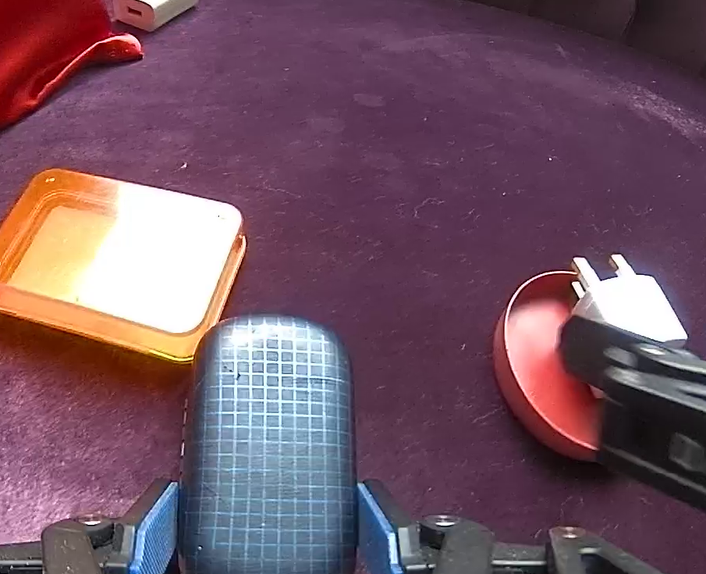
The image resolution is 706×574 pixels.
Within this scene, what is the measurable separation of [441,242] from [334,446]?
0.411 ft

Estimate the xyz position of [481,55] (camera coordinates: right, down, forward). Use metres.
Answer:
(0.082, -0.143, 0.336)

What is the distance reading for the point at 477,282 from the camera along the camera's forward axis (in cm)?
22.8

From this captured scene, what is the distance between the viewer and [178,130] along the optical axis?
0.810 ft

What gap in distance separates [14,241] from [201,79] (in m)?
0.14

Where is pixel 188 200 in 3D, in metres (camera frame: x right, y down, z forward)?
(-0.057, -0.031, 0.198)

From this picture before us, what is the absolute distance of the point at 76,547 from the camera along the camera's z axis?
0.08 m

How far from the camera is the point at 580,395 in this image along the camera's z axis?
0.672 ft

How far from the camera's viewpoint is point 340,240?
226mm

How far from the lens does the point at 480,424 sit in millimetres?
193

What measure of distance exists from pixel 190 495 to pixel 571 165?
0.828 feet

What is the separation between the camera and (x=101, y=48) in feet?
0.86

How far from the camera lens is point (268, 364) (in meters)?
0.14

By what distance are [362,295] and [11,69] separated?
192mm

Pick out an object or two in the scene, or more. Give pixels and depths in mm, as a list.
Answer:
- dark blue gridded case [271,443]: 127 mm

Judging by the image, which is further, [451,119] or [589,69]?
[589,69]

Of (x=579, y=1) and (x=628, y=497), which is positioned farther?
(x=579, y=1)

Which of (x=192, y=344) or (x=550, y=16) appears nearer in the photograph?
(x=192, y=344)
